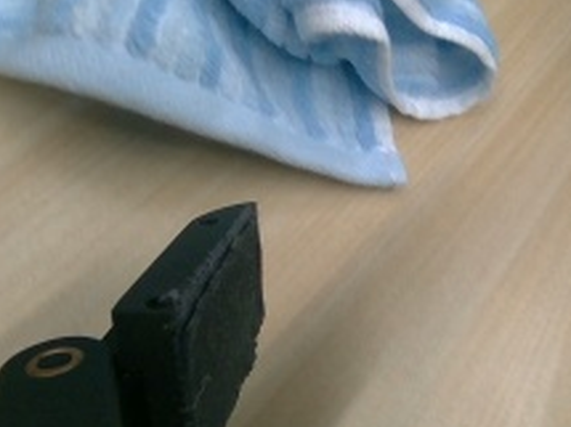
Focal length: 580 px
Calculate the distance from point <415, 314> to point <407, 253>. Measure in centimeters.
About 1.8 centimeters apart.
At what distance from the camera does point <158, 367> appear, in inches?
2.8 inches.
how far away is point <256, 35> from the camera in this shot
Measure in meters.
Maybe 0.175 meters.
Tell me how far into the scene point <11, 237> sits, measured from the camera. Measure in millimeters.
Around 151 millimeters.
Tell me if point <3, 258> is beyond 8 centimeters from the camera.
Yes.
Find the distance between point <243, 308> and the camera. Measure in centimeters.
Looks like 9.3 centimeters.
